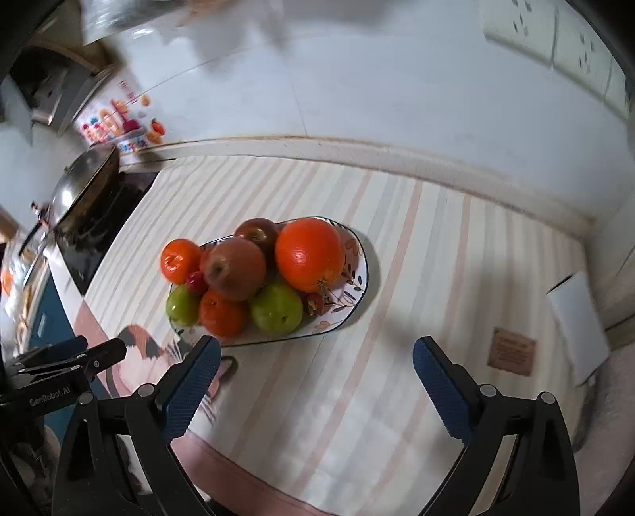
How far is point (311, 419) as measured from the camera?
0.23 meters

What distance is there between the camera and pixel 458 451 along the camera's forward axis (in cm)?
17.9

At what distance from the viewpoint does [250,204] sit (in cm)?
40.1

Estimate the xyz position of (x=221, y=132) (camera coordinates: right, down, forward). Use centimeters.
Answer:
(-20.7, -29.9, 44.7)

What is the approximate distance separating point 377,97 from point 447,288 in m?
0.27

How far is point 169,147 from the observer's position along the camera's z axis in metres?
0.54

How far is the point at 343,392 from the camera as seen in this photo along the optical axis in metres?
0.24

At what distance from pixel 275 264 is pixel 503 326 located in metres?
0.29

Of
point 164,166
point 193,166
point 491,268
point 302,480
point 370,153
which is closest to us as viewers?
point 302,480

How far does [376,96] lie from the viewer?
0.884 ft

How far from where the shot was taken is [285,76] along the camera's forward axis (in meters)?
0.28

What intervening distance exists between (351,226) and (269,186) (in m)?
0.17

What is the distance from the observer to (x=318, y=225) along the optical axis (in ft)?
0.83

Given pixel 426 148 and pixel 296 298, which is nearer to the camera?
pixel 296 298

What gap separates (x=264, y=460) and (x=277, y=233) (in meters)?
0.27

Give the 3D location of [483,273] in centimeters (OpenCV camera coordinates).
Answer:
(21.9, 0.5, 26.7)

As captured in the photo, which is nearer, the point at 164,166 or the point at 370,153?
the point at 370,153

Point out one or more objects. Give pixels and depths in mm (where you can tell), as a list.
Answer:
- leaf-patterned plate [357,270]: 282 mm
- white sheet [578,322]
- brown tag [512,351]: 214 mm
